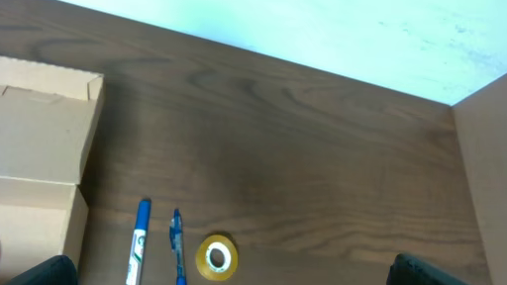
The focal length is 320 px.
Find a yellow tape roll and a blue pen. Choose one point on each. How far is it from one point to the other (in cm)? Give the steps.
Yellow tape roll: pixel (214, 272), depth ≈ 41.3 cm
Blue pen: pixel (176, 223), depth ≈ 43.7 cm
Offset across the image ≈ 7.9 cm
Depth offset = 43.7 - 41.3 = 2.4 cm
Total distance = √(offset across the image² + depth offset²) = √(7.9² + 2.4²) = 8.3 cm
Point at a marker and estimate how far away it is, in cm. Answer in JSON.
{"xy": [137, 253], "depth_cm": 39.9}
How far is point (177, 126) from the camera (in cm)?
49.6
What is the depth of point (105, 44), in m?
0.517
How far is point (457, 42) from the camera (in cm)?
53.3
